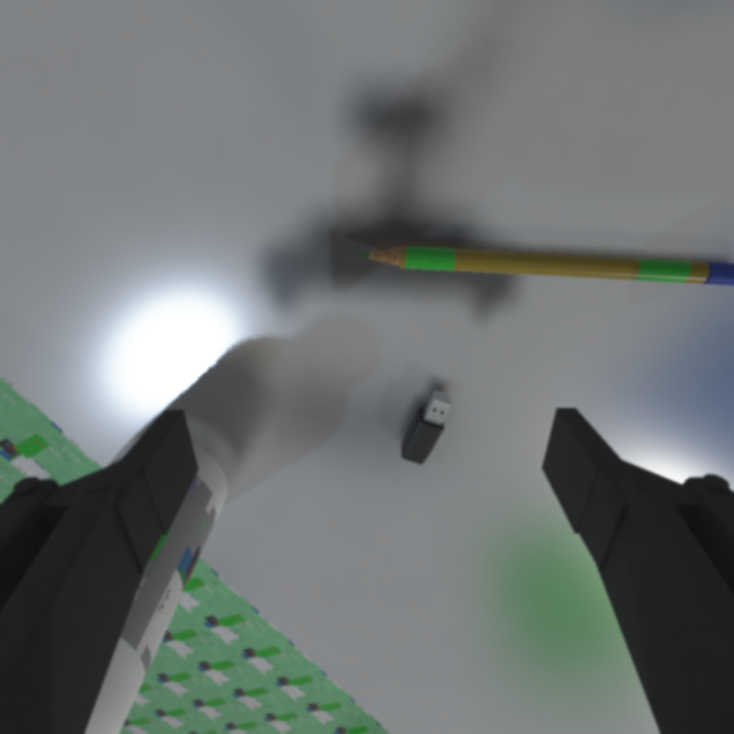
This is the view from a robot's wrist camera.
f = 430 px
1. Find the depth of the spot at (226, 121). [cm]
14.3 centimetres
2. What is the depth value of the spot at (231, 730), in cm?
177.4 centimetres
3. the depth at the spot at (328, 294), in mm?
170 millimetres
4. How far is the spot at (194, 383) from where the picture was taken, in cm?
19.4 centimetres
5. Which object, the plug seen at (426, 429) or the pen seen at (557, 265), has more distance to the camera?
The plug
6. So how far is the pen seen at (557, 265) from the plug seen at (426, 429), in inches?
3.2 inches
